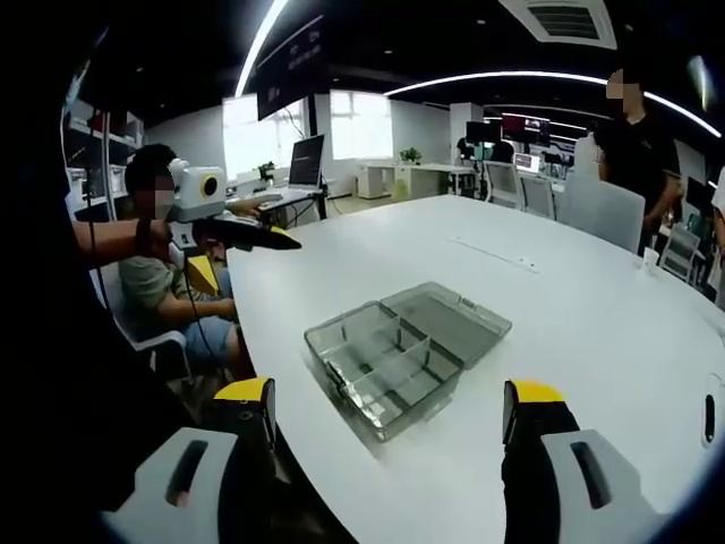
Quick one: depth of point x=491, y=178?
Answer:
2.21 m
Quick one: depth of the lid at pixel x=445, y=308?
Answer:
0.36 m
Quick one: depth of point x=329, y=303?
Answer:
0.42 m
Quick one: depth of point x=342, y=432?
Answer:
0.21 m
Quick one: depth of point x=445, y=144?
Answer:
6.07 m
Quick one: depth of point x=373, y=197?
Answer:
4.98 m
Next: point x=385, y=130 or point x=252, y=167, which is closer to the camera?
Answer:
point x=252, y=167
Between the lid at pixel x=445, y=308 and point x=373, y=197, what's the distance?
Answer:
4.94 m
